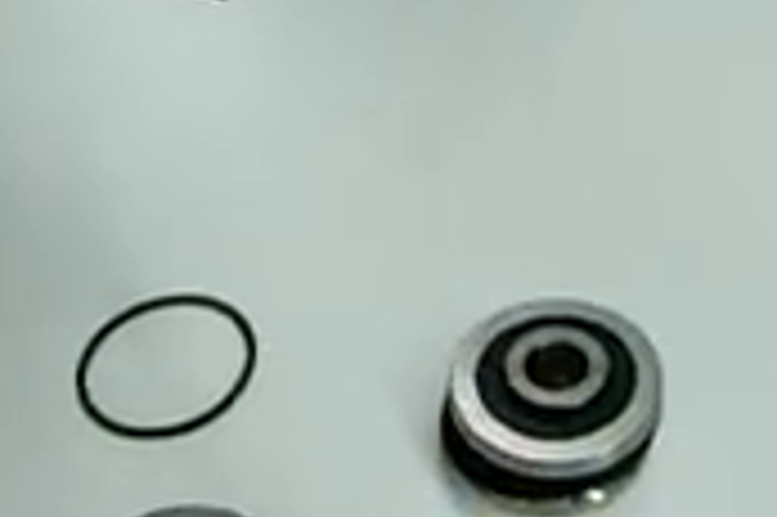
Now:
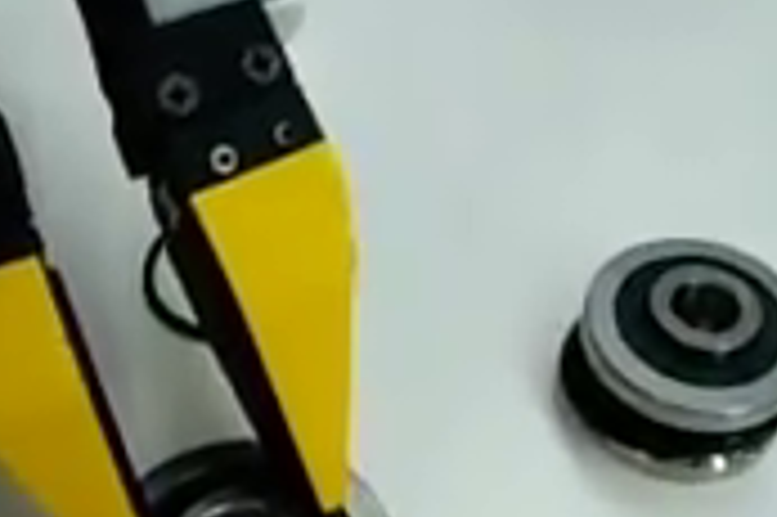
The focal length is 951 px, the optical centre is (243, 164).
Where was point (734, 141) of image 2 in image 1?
[608, 173]
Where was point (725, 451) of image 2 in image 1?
[597, 485]
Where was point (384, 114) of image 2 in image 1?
[289, 190]
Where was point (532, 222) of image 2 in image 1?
[416, 284]
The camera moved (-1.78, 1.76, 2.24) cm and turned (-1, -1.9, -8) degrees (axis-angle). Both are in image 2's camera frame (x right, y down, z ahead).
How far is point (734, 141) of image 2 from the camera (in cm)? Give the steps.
Same point in image 1: (608, 173)
Lens distortion: too large to triangulate
Depth by eye ≈ 21.1 cm
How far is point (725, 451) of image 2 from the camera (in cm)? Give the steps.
Same point in image 1: (597, 485)
Lens distortion: too large to triangulate
Depth by eye ≈ 13.5 cm
